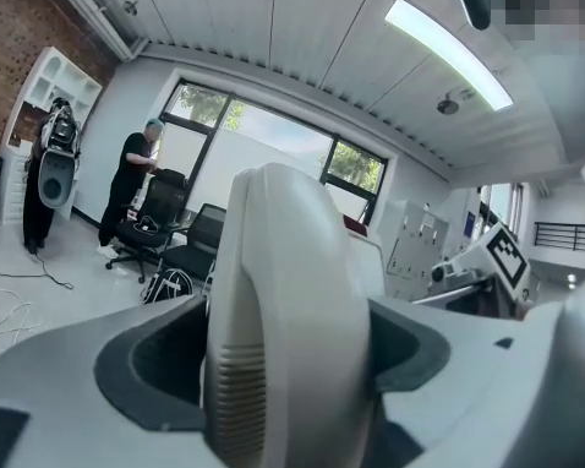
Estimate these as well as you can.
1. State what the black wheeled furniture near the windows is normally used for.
It is normally used for sitting on, such as when working at a desk.
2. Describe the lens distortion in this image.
Strong, wide-angle fisheye curvature.
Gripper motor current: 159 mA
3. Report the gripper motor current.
159 mA
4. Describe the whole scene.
A pale, smooth object with a ridged side fills the center foreground, between the parts of a gripper. Behind it is a bright room with office chairs, large windows, white cabinets and cables on the floor. Someone dressed in black stands by the windows, and another figure is at the far left.
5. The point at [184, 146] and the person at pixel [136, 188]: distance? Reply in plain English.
Around 103 cm, point to point.
